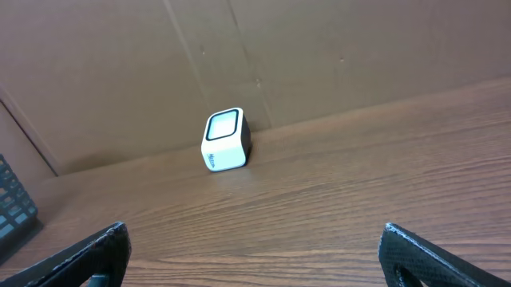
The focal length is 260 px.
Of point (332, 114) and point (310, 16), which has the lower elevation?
point (332, 114)
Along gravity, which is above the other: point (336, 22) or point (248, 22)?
point (248, 22)
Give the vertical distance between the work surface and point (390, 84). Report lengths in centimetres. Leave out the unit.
3.9
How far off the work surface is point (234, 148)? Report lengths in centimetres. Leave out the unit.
4.3
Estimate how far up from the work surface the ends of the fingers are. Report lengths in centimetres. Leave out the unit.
18.4
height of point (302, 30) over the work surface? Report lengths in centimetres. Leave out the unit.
19.8
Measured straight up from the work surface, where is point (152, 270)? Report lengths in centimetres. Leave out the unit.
0.0
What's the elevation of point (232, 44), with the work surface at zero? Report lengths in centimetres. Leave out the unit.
21.8
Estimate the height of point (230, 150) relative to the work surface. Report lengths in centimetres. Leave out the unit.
4.1
